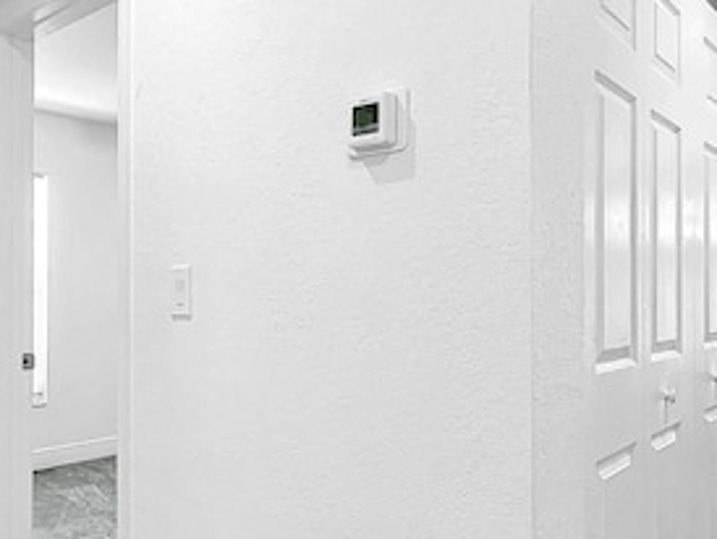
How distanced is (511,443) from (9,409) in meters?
2.10

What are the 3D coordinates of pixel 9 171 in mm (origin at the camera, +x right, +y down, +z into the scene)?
(-1204, -338, 2738)

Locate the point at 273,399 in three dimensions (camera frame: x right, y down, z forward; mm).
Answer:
(-179, 285, 1646)

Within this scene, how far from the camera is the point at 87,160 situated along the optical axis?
5559 mm

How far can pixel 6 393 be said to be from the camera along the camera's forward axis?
2713 mm

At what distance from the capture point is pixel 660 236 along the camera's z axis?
1.80 metres

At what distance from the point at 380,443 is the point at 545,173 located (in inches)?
23.4

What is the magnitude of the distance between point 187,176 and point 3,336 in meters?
1.24

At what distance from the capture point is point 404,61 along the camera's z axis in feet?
4.62

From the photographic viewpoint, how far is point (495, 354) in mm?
1255

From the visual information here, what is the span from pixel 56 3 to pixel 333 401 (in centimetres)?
168

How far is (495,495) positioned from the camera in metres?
1.25

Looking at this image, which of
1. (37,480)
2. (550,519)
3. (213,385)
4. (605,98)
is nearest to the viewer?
(550,519)

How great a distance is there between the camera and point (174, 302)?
6.27 ft

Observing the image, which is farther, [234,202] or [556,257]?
[234,202]

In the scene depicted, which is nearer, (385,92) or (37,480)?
(385,92)

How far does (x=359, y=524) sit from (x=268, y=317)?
0.49m

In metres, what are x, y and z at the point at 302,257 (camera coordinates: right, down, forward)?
(-0.11, -0.02, 1.59)

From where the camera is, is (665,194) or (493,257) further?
(665,194)

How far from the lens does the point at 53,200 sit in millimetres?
5452

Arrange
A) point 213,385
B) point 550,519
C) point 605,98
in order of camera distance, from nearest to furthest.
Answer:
point 550,519 → point 605,98 → point 213,385

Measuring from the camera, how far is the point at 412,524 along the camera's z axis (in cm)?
137

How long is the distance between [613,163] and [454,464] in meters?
0.73
